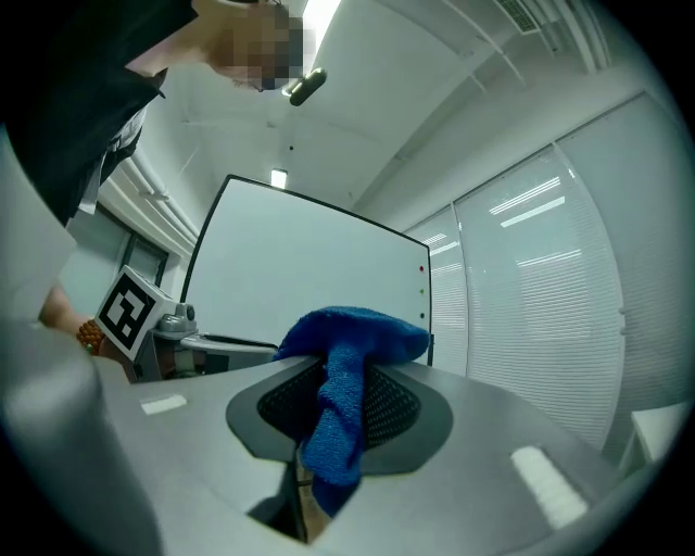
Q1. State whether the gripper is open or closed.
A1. The gripper is closed on the item it's holding.

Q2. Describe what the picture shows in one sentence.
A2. A fisheye view from a gripper shows a bunched blue cloth held in front of a whiteboard in a pale room, with a person leaning in at the left.

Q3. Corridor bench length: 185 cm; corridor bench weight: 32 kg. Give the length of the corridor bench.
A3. 185 cm

Q4. Between the whiteboard near (304, 270) and the point at (306, 177), which is at greater depth?
A4. the point at (306, 177)

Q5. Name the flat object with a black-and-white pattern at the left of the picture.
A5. It is a square black-and-white fiducial marker.

